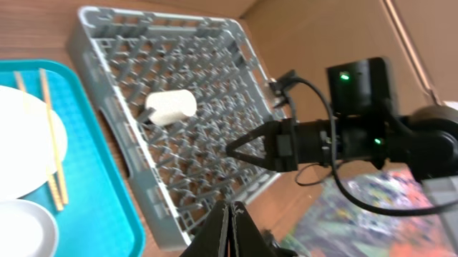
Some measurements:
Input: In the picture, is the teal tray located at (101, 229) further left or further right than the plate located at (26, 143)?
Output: right
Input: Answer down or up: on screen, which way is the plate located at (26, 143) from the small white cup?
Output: down
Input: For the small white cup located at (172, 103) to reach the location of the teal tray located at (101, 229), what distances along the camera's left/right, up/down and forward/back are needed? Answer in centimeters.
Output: 11.2 left, 22.8 down and 6.3 back
